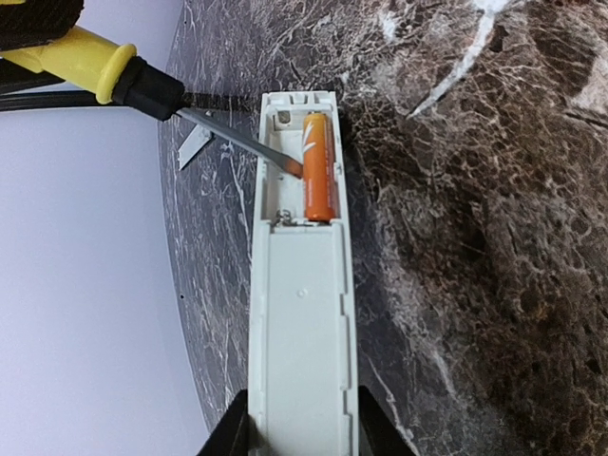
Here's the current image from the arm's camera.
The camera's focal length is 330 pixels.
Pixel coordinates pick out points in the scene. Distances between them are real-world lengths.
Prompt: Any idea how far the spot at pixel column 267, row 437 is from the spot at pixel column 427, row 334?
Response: 63 millimetres.

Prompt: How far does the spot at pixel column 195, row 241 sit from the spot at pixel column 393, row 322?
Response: 302 millimetres.

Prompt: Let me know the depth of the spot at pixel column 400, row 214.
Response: 110 millimetres.

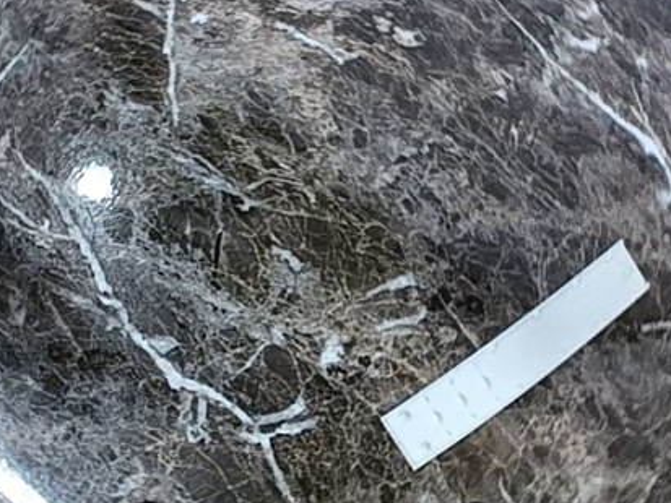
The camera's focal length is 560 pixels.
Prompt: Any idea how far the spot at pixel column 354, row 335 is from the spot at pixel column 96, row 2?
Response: 227 millimetres.

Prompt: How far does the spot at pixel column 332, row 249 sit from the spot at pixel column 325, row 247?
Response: 3 millimetres.

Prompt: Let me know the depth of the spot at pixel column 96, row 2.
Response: 269 millimetres.

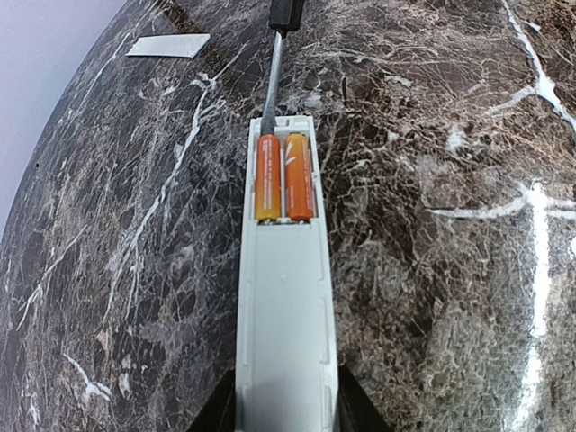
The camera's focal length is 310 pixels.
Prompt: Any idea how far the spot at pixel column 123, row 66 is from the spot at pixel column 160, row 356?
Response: 326 millimetres.

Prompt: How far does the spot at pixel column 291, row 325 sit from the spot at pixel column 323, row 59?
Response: 159 millimetres.

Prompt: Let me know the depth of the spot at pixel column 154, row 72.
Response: 261 millimetres.

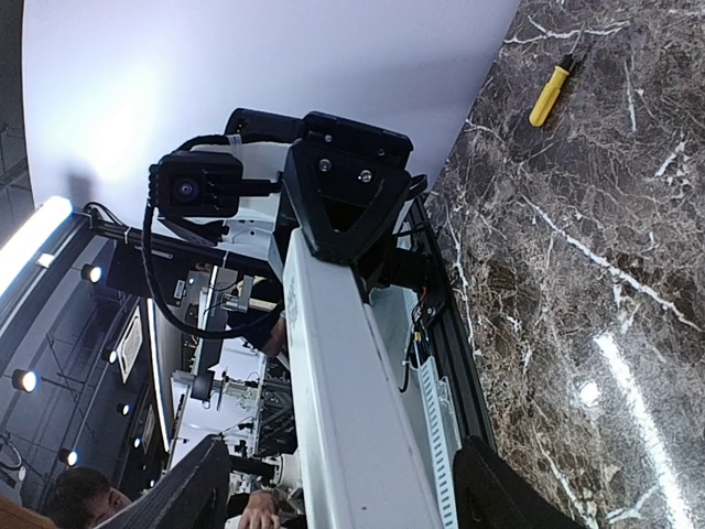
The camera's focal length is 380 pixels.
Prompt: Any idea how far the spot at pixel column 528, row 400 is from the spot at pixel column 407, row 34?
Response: 571 millimetres.

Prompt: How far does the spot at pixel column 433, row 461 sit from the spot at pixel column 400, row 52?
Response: 636 millimetres.

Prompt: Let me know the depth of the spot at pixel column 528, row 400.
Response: 329 millimetres.

